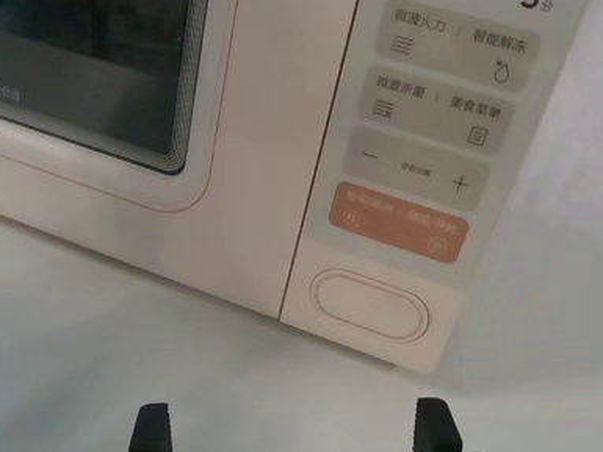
When you look at this picture and think about how far things are from the camera, which would you say is nearer, the spot at pixel (41, 390) or the spot at pixel (268, 263)? Answer: The spot at pixel (41, 390)
What's the range from the camera to the spot at pixel (303, 304)? Answer: 0.308 metres
Measure the straight-line distance from the spot at pixel (241, 116) to the spot at pixel (41, 390). Answer: 0.148 metres
I'm trying to tell which is farther from the camera, the spot at pixel (580, 349) or the spot at pixel (241, 116). Answer: The spot at pixel (580, 349)
Range to the spot at pixel (525, 211)? Answer: 0.601 metres
